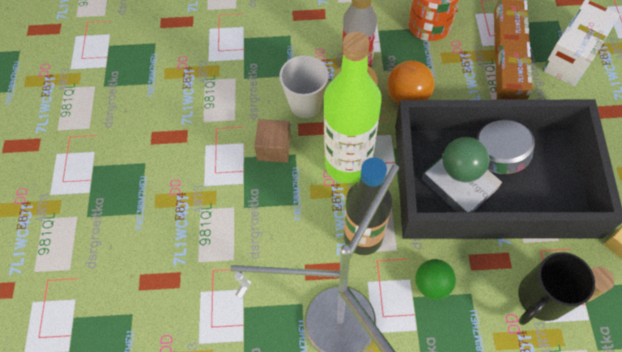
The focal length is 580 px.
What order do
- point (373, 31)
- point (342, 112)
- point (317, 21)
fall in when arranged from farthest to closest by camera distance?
point (317, 21) → point (373, 31) → point (342, 112)

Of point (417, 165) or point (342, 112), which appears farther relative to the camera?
point (417, 165)

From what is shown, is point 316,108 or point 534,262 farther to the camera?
point 316,108

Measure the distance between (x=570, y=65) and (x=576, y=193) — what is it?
0.719 feet

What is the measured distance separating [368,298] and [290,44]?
475 mm

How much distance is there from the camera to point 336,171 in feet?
2.93

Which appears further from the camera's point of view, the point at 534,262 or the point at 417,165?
the point at 417,165

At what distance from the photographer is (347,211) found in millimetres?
763

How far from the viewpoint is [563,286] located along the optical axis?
0.83 m

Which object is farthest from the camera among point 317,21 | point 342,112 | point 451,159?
point 317,21

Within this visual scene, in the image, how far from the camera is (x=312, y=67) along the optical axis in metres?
0.94

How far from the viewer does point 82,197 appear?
91.9 cm

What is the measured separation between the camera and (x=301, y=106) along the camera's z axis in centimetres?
92.6

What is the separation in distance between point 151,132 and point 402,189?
1.398 ft

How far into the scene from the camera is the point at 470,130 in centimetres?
94.8

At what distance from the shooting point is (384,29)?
1.05 m

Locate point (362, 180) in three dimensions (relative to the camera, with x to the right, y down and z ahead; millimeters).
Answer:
(60, 5, 679)

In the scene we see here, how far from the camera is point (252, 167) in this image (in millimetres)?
933

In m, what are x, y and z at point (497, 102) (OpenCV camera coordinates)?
(0.287, -0.113, 0.886)

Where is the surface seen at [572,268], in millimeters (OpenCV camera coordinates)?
(357, 126, 786)

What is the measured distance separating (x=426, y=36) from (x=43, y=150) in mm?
679

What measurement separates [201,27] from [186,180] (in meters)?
0.31

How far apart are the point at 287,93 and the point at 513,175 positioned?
381mm
